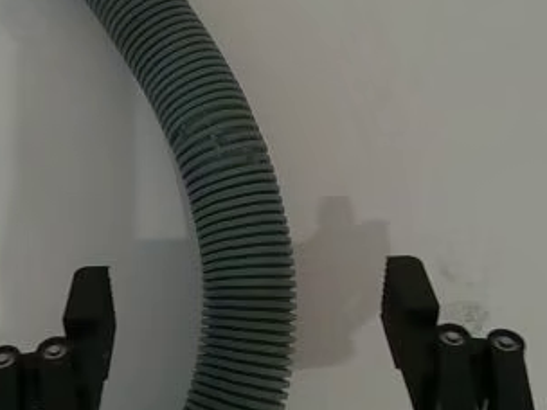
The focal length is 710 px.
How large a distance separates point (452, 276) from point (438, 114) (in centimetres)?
4.2

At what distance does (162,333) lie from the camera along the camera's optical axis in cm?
19.0

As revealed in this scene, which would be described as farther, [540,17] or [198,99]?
[540,17]

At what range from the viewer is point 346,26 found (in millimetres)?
189

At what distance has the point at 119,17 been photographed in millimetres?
172

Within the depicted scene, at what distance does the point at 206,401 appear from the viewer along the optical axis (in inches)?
6.59

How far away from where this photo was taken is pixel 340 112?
0.611 ft

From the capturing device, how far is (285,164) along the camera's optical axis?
0.607ft

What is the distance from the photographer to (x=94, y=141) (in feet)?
0.625

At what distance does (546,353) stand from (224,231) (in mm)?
90

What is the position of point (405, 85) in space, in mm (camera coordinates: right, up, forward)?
(34, 31, 188)

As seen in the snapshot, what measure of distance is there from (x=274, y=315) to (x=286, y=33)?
75 mm

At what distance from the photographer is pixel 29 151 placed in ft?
0.616

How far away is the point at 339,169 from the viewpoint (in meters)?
0.185

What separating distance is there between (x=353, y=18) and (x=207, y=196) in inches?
2.54

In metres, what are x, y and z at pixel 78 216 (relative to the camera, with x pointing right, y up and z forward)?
(-0.053, -0.003, 0.189)

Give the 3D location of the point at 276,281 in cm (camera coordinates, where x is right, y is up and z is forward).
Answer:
(0.0, -1.8, 16.8)

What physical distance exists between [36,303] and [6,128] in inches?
1.90

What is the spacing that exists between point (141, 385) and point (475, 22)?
132mm

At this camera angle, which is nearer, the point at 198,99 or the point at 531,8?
the point at 198,99
